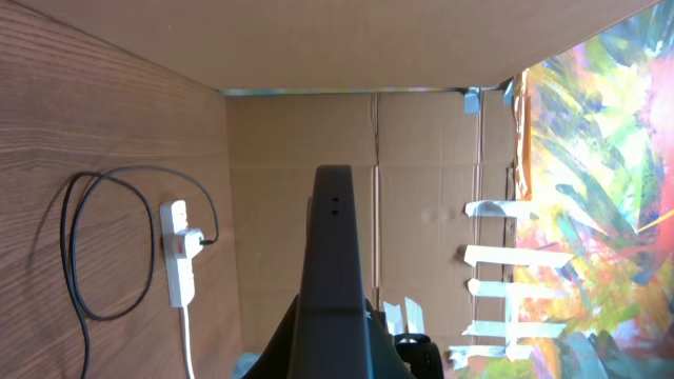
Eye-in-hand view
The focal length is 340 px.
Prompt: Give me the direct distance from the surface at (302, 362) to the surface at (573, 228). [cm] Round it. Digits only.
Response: 120

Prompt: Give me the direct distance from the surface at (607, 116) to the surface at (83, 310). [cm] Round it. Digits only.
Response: 128

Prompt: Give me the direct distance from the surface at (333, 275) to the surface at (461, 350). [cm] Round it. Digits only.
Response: 118

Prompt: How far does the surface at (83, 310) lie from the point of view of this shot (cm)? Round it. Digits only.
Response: 44

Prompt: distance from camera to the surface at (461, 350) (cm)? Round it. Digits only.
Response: 108

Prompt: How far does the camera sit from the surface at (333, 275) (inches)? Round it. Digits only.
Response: 3

